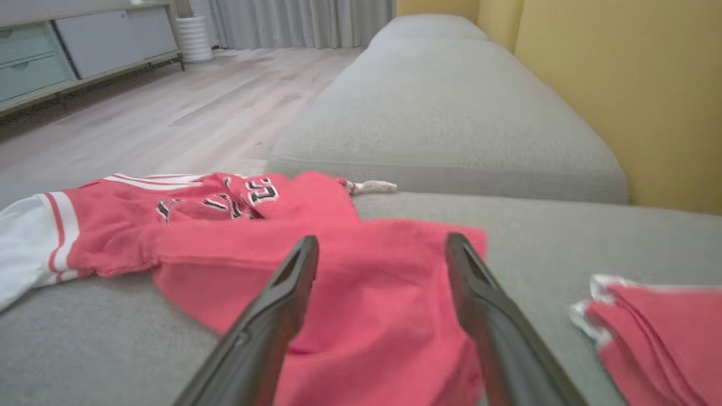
Q: Report the depth value at the spot at pixel (171, 293).
A: I'd estimate 182 millimeters.
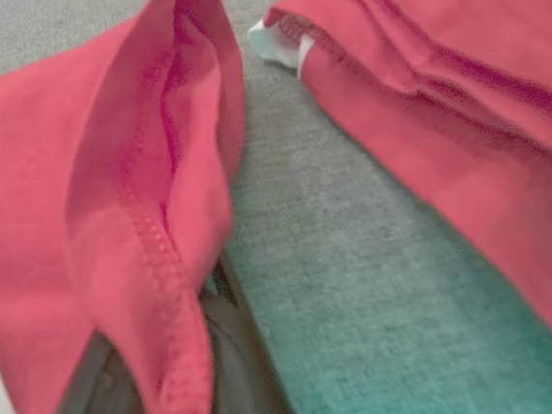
Q: Report the depth value at the spot at pixel (537, 140).
A: I'd estimate 72 millimeters.
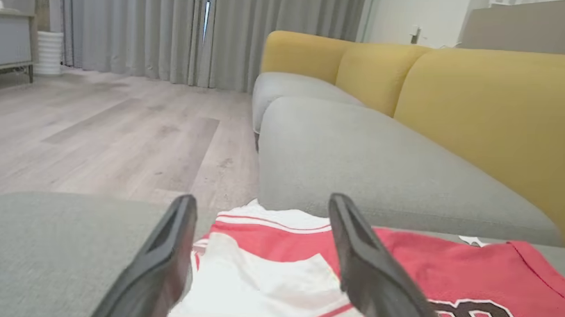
Q: Report the depth value at the spot at pixel (144, 25).
A: I'd estimate 3385 millimeters.
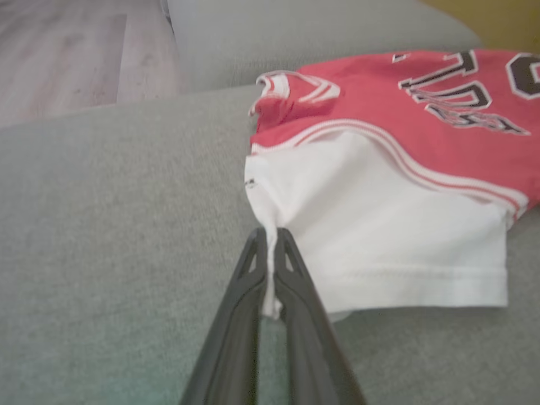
Q: Report the depth value at the spot at pixel (208, 308).
A: I'd estimate 109 millimeters.
